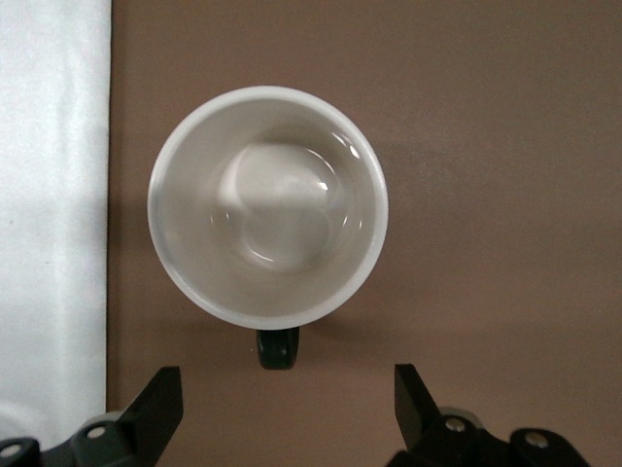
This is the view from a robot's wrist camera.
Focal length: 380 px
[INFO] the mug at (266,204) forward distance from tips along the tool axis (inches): 3
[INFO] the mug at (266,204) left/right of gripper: left
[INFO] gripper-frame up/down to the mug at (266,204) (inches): up by 3
